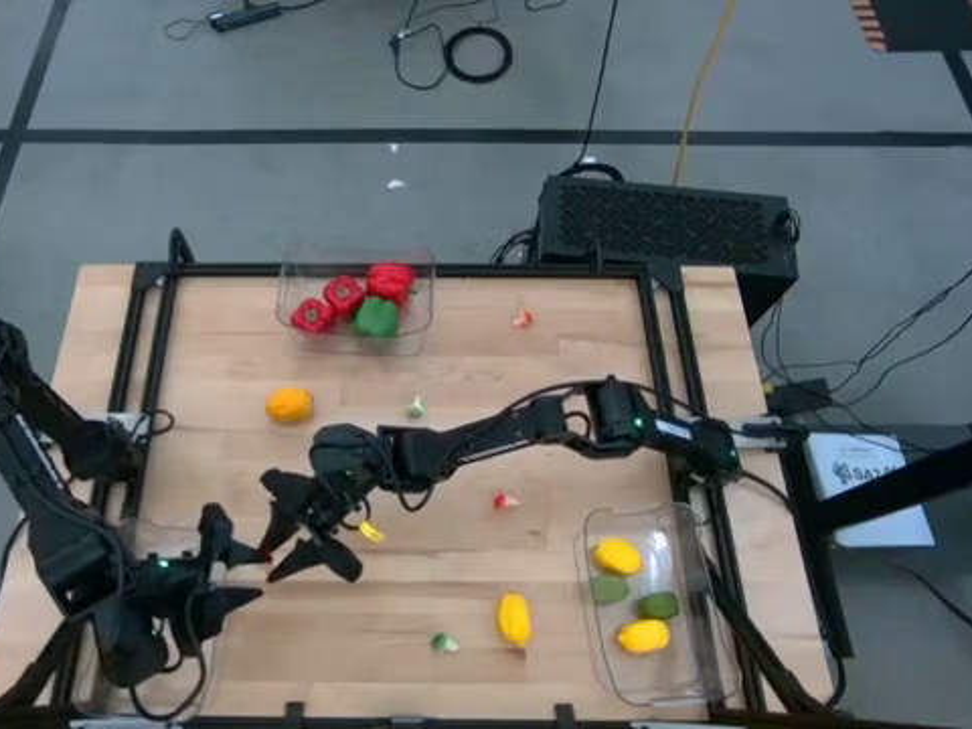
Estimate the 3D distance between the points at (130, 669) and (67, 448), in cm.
35.3
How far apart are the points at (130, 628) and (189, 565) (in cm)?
11.1
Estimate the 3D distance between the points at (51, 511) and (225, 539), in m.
0.18
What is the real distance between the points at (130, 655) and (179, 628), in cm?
8.3
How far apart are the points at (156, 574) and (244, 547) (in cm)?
11.1
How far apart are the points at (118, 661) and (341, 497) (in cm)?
29.9
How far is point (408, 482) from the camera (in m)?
0.80
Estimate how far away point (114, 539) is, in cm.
65.3
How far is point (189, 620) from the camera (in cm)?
69.0
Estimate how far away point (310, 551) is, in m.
0.78
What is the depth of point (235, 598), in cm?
79.3
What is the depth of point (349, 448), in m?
0.75
